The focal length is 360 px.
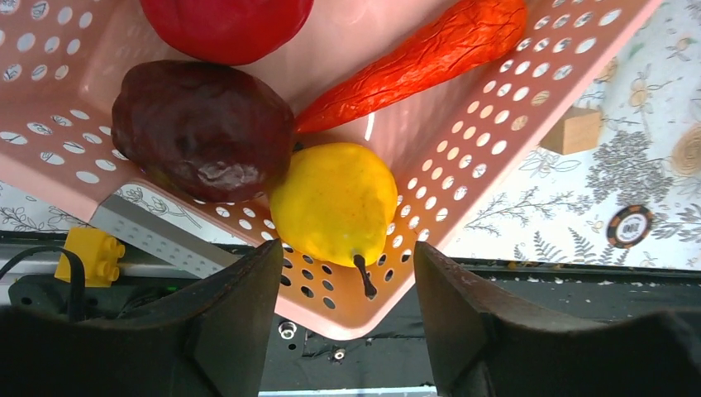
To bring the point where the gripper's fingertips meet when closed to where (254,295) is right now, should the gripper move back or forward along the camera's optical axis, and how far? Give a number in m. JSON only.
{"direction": "back", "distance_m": 0.041}

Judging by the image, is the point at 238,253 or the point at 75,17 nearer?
the point at 75,17

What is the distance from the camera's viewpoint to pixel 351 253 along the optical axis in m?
0.170

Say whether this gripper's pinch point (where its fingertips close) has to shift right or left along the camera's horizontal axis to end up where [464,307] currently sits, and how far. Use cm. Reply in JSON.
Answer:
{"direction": "right", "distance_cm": 2.9}

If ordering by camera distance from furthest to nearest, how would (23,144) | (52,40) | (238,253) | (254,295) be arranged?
1. (238,253)
2. (52,40)
3. (23,144)
4. (254,295)

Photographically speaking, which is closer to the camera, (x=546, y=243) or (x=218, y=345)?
(x=218, y=345)

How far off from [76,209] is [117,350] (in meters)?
0.130

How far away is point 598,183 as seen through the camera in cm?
27.8

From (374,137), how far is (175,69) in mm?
125

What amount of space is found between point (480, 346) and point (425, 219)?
127mm

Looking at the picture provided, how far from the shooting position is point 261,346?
118 millimetres

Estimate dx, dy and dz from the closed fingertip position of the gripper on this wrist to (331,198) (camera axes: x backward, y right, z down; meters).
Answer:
(-0.034, -0.008, -0.020)

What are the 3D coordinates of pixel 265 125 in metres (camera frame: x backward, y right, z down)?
(-0.166, -0.040, -0.036)

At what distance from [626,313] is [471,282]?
0.346 meters

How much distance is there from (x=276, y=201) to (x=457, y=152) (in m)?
0.108

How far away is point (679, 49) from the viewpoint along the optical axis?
246 mm

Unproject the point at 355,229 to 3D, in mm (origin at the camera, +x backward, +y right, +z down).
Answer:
(-174, 2, 13)

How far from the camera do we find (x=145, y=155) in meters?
0.159

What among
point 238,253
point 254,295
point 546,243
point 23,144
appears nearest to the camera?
point 254,295

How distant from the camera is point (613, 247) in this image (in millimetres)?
306

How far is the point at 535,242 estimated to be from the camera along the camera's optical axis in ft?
0.958

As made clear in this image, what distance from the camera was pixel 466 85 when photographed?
23.1cm

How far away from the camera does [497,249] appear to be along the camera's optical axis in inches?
11.38

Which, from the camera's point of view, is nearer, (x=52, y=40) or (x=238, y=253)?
(x=52, y=40)

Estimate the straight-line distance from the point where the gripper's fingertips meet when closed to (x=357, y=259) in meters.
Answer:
0.016

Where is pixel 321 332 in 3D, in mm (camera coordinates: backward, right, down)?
(-191, -16, 70)

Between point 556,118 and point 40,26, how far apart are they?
0.770ft
